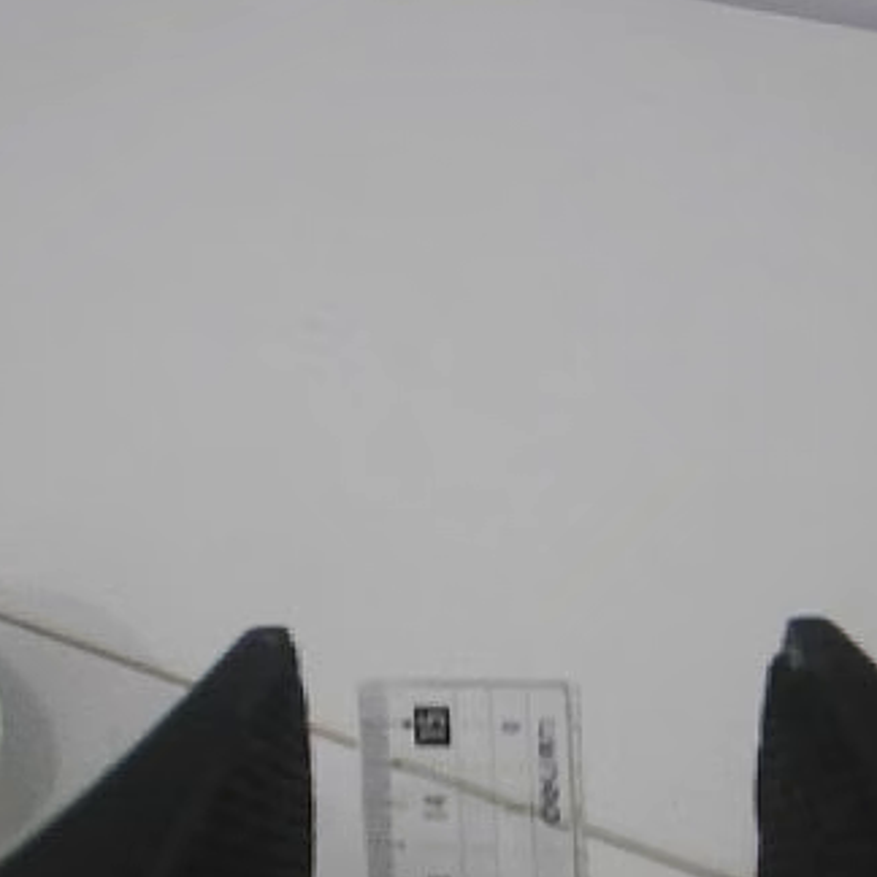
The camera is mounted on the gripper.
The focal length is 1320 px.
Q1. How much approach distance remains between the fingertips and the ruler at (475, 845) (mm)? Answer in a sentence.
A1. The forward distance from the fingertips along the gripper's pointing direction to the ruler at (475, 845) is 28 millimeters.

